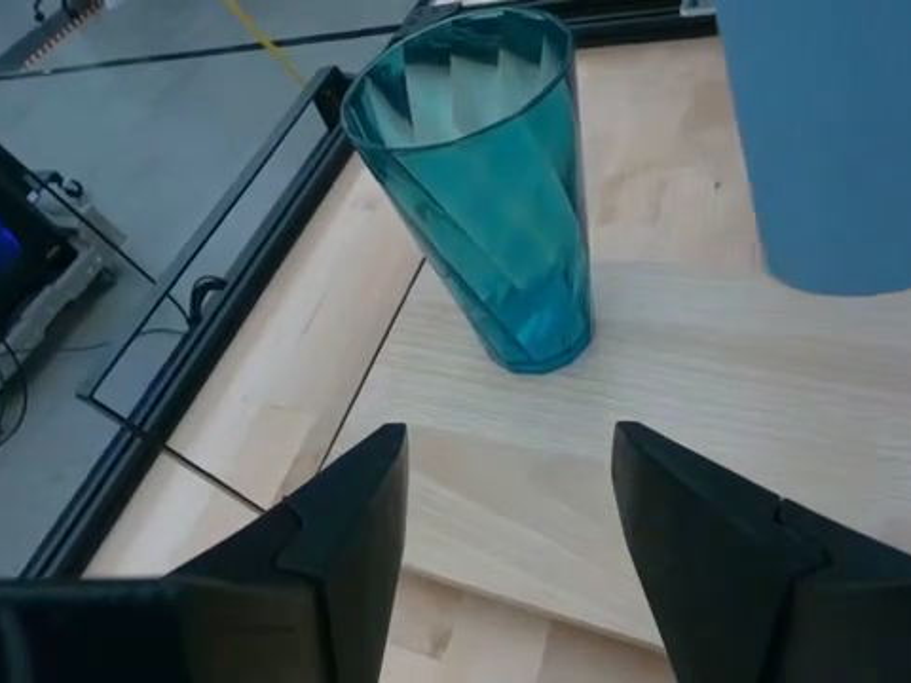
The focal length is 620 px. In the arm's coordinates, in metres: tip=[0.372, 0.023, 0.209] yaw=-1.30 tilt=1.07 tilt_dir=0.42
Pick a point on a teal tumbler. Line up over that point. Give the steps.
Teal tumbler: at (462, 101)
Where the gripper would land: (602, 671)
Gap right in the picture ~ -0.018 m
Gap up in the picture ~ 0.198 m
Picture right, in the arm's axes = (cos(yaw), sin(yaw)) = (cos(-1.30), sin(-1.30)) = (0.267, -0.964)
Picture up, in the arm's axes = (-sin(yaw), cos(yaw)) = (0.964, 0.267)
Move = gap right * picture right + gap up * picture up = -0.018 * (0.267, -0.964) + 0.198 * (0.964, 0.267) = (0.186, 0.070) m
New position = tip + move = (0.372, 0.023) + (0.186, 0.070) = (0.558, 0.093) m
Distance to move = sqrt(0.186**2 + 0.070**2) = 0.199 m
Lined up before moving (within 0.02 m)? 0.199 >= 0.02, so no
